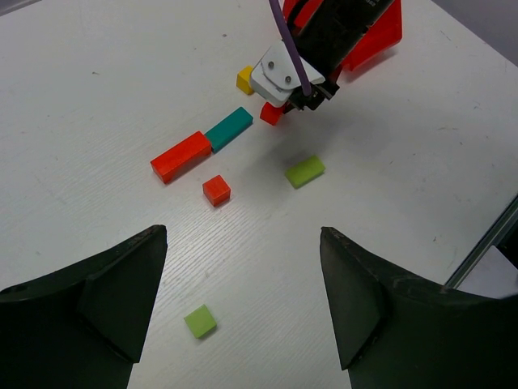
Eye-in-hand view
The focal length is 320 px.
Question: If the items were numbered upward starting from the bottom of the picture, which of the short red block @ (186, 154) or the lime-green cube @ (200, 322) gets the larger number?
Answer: the short red block

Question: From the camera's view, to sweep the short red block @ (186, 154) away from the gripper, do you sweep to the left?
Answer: yes

